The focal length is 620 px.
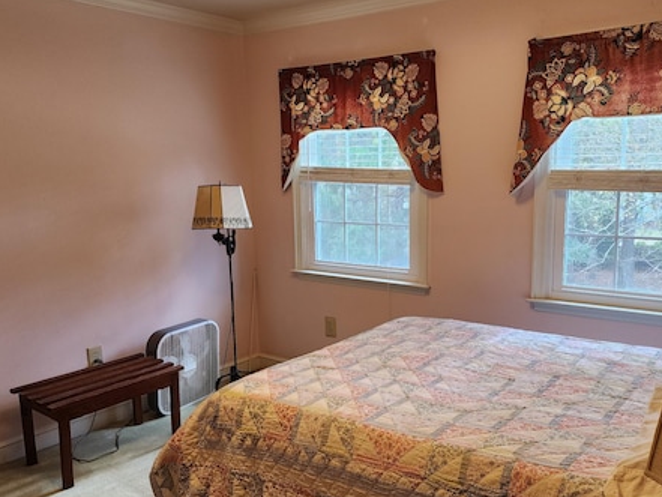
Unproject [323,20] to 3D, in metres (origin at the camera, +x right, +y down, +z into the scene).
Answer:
(-0.04, -1.40, 3.90)

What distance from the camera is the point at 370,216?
3940 mm

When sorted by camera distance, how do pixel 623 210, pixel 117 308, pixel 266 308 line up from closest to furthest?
pixel 623 210
pixel 117 308
pixel 266 308

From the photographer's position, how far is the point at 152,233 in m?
3.85

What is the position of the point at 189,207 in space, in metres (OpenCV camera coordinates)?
(-0.91, -0.26, 4.07)

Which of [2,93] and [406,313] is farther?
[406,313]

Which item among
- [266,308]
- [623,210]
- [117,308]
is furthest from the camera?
[266,308]

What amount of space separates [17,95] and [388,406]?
250cm

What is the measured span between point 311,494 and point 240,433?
34 centimetres

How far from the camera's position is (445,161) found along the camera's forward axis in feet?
11.5

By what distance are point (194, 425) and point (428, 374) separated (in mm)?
851

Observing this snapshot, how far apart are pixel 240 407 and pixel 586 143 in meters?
2.13

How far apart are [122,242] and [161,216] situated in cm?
31

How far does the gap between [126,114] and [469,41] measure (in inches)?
77.8

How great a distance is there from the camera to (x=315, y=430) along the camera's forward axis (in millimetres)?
1884

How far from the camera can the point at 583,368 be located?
222 centimetres

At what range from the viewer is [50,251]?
3.37m

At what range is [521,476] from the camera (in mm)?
1514

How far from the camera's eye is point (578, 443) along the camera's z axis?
162 cm

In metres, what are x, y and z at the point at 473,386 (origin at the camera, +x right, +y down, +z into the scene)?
(0.49, 0.48, 2.10)

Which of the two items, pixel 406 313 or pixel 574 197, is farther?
pixel 406 313

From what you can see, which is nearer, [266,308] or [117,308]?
[117,308]

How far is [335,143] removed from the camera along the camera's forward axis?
4.06 m
